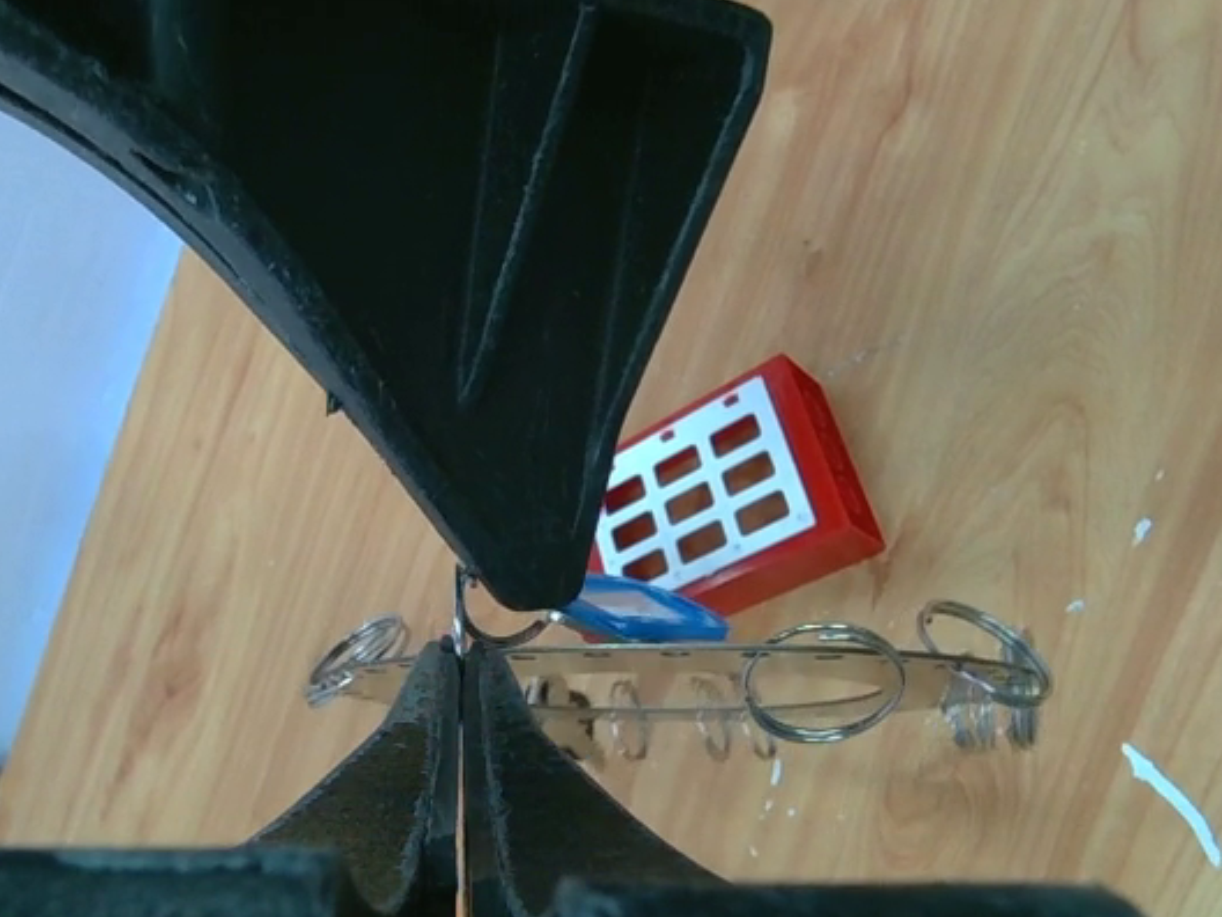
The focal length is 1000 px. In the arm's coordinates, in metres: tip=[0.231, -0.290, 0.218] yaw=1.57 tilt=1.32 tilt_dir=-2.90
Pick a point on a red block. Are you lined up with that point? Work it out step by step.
Red block: at (739, 519)
Where the gripper would land, going straight down: (926, 779)
Gap right in the picture ≈ -0.035 m
Gap up in the picture ≈ 0.078 m
Picture right, in the arm's axes = (cos(yaw), sin(yaw)) = (cos(1.57), sin(1.57)) = (0.001, 1.000)
Picture up, in the arm's axes = (-sin(yaw), cos(yaw)) = (-1.000, 0.001)
Move = gap right · picture right + gap up · picture up = -0.035 · (0.001, 1.000) + 0.078 · (-1.000, 0.001) = (-0.078, -0.035) m
Goal = tip + move = (0.231, -0.290) + (-0.078, -0.035) = (0.153, -0.325) m
Length of the move = √((-0.078)² + (-0.035)²) = 0.085 m
Lined up (within 0.02 m)? 0.085 ≥ 0.02, so no
